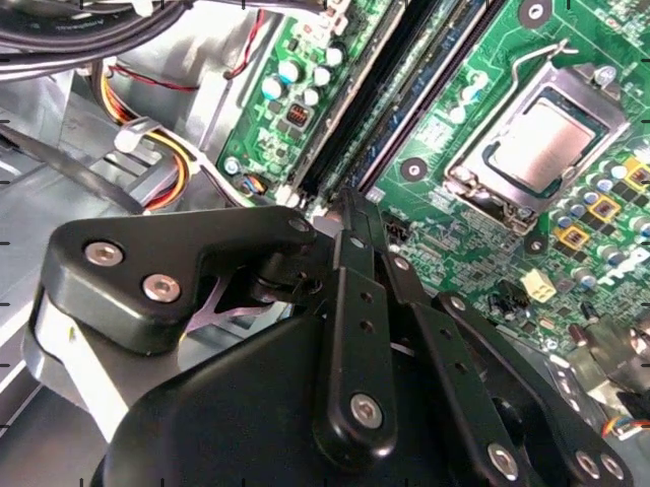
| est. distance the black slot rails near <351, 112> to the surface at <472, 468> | 13.9cm |
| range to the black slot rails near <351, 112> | 16.9cm |
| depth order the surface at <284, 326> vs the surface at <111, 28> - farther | The surface at <111, 28> |
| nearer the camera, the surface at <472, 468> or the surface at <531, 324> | The surface at <472, 468> |
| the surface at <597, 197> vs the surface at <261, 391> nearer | The surface at <261, 391> |
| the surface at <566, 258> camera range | 20.3cm |
